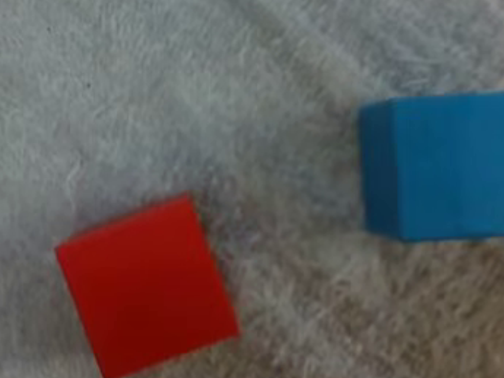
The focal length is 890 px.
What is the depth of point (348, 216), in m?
0.27
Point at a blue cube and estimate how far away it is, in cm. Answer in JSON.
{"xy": [450, 165], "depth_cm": 22.9}
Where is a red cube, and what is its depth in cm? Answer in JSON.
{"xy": [145, 286], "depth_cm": 23.2}
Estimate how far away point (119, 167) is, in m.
0.26
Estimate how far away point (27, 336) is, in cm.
26.4
